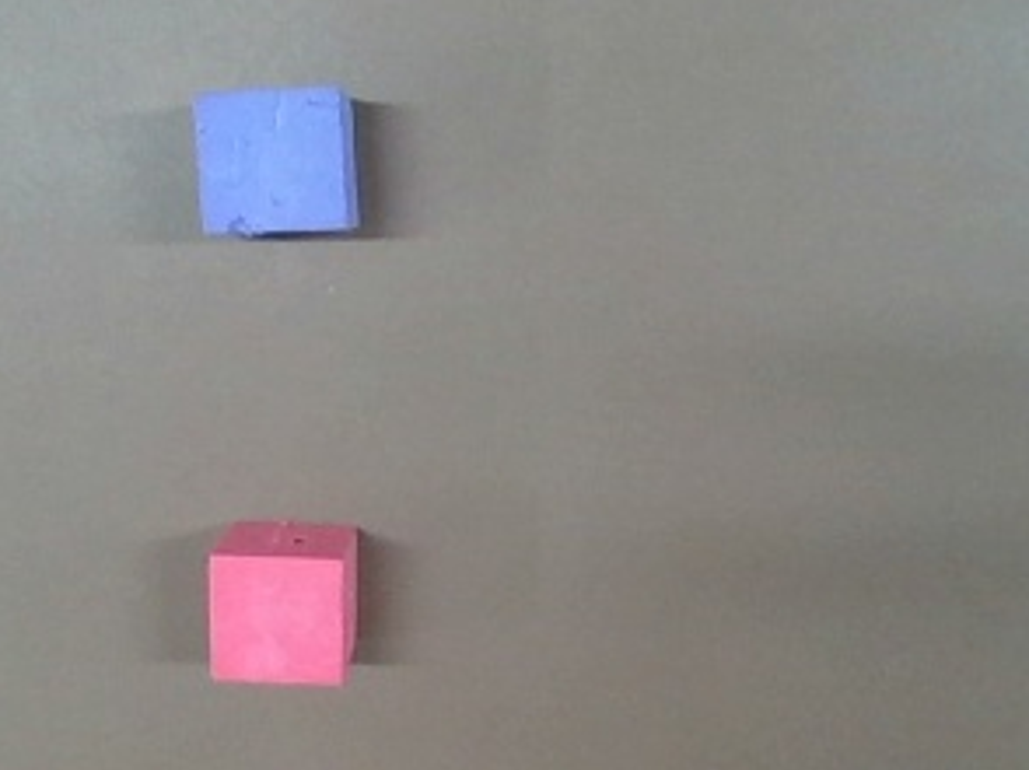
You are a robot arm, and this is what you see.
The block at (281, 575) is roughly 64 mm across.
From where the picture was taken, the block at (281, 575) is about 601 mm away.
